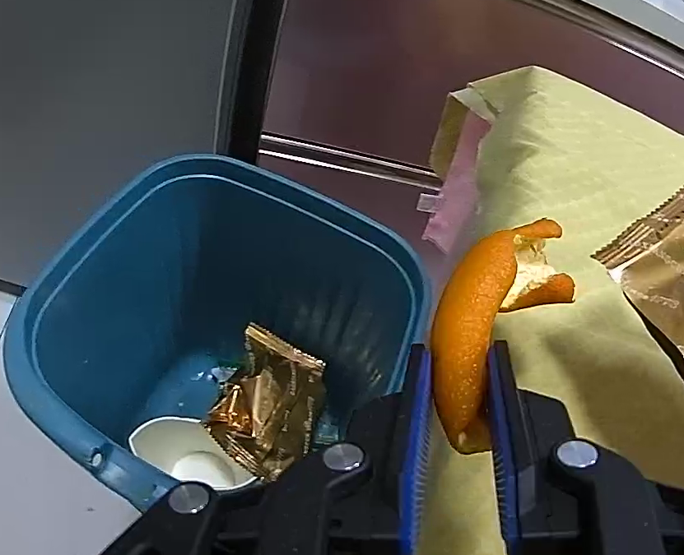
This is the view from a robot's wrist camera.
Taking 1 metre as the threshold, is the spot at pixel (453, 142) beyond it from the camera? no
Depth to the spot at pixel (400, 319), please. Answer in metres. 0.296 metres
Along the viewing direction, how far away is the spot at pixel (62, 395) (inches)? 10.1 inches
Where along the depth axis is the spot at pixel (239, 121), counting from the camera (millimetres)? 714 millimetres
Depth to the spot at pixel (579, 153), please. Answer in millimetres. 317 millimetres
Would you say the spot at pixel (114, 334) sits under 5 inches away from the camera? no
